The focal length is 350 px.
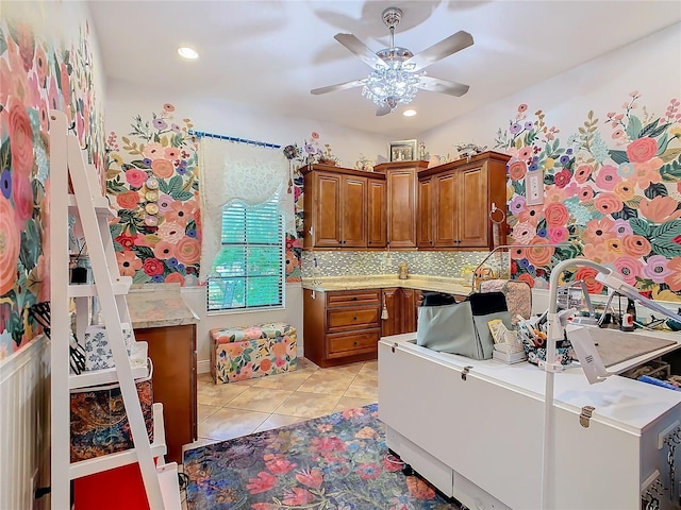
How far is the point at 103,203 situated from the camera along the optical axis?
1392 mm

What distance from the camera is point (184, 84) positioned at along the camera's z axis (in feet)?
11.4

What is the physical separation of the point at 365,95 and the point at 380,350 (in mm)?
1946

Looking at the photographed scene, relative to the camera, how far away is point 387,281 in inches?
191

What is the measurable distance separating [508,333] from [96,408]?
1.86m

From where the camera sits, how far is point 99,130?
2887 millimetres

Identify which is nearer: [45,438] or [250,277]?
[45,438]

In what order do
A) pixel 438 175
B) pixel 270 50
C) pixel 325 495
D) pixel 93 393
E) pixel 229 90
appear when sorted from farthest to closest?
pixel 438 175 > pixel 229 90 > pixel 270 50 > pixel 325 495 > pixel 93 393

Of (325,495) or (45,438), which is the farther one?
(325,495)

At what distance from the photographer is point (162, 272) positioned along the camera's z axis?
143 inches

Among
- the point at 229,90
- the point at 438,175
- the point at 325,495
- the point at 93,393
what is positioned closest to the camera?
the point at 93,393

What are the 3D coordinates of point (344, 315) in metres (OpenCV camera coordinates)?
(0.04, 0.70, 4.05)

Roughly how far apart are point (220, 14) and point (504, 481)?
320 centimetres

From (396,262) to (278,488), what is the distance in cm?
359

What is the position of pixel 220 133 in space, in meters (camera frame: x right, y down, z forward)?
(-1.35, -1.37, 3.89)

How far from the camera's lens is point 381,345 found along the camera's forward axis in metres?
2.23

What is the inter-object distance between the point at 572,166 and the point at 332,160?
263 centimetres

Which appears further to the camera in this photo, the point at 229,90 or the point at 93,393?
the point at 229,90

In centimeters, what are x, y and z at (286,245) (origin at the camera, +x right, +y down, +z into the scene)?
(-67, -11, 434)

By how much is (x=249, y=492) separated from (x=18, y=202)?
5.85ft

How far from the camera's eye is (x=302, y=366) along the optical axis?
4055mm

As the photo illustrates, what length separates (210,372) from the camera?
12.4 ft

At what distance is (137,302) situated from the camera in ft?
9.69
